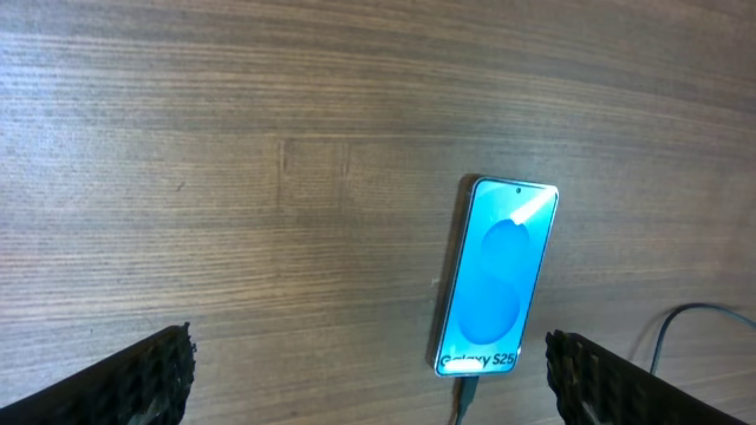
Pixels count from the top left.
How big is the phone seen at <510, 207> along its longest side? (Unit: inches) approx. 5.7 in
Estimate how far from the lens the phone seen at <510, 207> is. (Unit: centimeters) approx. 26.1 cm
